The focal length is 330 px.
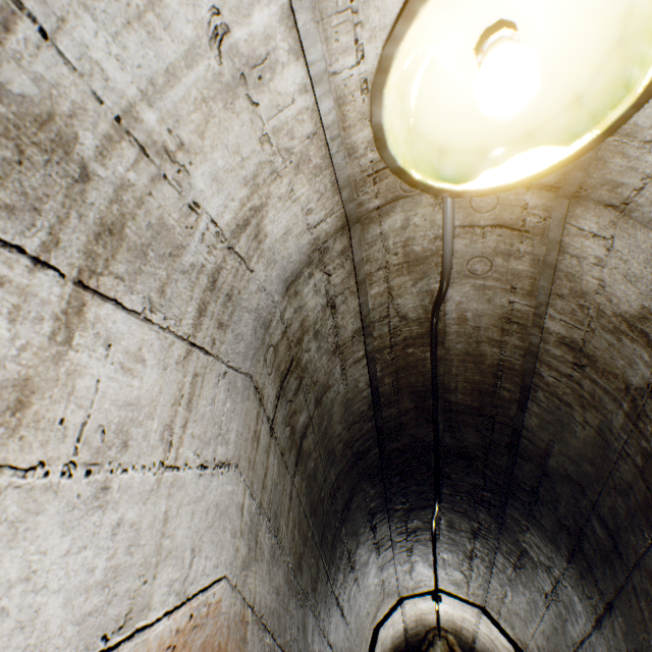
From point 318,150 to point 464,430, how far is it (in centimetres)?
196

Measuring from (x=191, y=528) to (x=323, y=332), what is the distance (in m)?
0.99

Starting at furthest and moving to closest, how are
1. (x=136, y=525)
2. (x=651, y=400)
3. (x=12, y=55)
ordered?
(x=651, y=400), (x=136, y=525), (x=12, y=55)

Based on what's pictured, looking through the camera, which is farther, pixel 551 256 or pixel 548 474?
pixel 548 474

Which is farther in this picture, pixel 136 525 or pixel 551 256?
pixel 551 256

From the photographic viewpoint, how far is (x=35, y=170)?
0.54 metres

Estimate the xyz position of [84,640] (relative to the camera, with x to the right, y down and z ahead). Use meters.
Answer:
(-0.45, 0.59, 0.61)

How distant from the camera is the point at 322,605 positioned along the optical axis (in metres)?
2.13

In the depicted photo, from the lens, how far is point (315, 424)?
1.84 m

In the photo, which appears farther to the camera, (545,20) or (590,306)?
(590,306)

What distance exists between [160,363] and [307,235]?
784mm

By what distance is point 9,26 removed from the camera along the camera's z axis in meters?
0.47

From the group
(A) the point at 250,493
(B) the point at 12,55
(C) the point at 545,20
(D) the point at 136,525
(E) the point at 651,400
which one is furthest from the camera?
(E) the point at 651,400

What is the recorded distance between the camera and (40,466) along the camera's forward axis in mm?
556

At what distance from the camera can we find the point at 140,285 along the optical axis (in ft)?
2.48

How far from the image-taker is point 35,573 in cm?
54

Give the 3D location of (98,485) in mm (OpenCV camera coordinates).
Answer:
(-459, 322, 658)

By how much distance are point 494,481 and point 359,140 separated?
242cm

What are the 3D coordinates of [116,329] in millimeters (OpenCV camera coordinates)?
(-455, 8, 708)

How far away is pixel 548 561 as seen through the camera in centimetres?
237

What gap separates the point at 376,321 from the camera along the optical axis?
177 cm

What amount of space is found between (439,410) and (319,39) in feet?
6.57

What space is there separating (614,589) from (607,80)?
2515 mm
